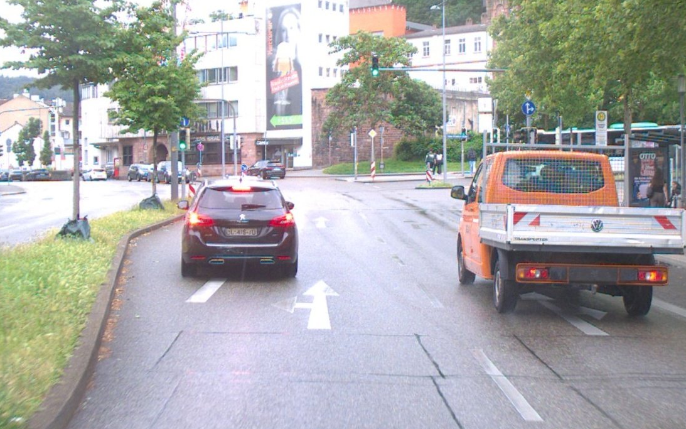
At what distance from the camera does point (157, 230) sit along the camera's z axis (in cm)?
2757

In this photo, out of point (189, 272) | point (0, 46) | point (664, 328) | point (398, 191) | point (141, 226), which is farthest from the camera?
point (398, 191)

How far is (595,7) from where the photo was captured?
27.8m

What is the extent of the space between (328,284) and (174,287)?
2.23 m

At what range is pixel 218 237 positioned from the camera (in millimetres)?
14409

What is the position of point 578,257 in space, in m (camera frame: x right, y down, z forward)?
(3.01, 0.52, 12.88)

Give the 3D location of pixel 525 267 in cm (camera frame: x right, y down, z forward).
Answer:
(202, 56, 1125)

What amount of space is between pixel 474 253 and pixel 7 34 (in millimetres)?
9168

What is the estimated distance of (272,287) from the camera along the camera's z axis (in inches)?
569

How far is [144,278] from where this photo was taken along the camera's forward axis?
1544cm

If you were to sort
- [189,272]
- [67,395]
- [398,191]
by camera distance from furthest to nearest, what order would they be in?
[398,191] → [189,272] → [67,395]

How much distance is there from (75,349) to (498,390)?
3413 mm

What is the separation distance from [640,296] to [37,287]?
674cm

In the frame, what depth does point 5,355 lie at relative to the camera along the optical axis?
756cm

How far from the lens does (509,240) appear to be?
36.6ft

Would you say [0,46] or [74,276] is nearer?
[74,276]

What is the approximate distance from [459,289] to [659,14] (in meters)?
12.9

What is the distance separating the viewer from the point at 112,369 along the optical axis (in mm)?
8290

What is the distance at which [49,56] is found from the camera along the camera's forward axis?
1875 centimetres

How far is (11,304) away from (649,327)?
6.81 m

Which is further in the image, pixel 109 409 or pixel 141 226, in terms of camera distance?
pixel 141 226

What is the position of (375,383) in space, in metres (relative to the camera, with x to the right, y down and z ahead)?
(0.25, 1.24, 7.84)

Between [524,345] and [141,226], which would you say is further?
[141,226]
